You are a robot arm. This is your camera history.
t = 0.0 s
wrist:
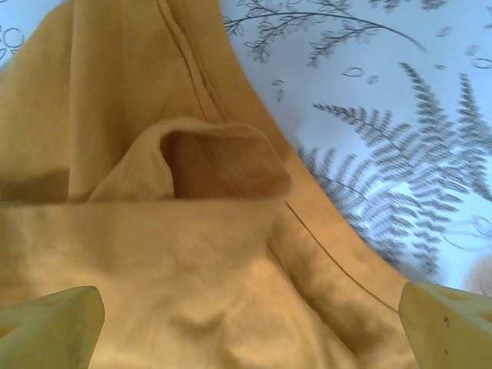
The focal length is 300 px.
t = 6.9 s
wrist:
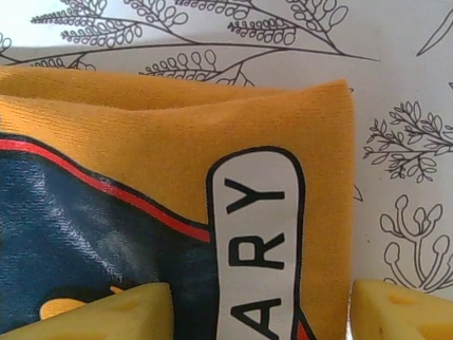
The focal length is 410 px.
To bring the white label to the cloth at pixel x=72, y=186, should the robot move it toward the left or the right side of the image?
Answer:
left
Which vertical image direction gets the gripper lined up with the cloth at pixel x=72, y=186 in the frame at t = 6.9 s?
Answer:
up
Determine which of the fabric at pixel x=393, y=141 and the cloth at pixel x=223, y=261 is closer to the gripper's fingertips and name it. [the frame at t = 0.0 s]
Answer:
the cloth
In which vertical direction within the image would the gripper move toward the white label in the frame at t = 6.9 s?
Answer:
up
